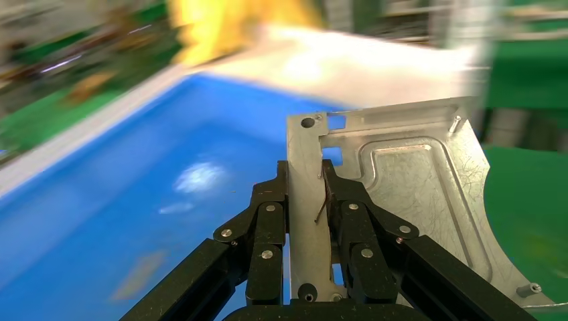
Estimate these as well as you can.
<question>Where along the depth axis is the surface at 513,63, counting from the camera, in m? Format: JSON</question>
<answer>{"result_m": 1.067}</answer>
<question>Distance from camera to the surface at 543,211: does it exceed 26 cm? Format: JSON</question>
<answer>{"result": true}</answer>
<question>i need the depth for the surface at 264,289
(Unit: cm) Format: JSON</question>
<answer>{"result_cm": 8.4}</answer>
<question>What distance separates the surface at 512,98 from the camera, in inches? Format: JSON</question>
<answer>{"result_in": 44.8}</answer>
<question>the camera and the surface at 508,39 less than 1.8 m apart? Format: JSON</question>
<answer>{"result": true}</answer>
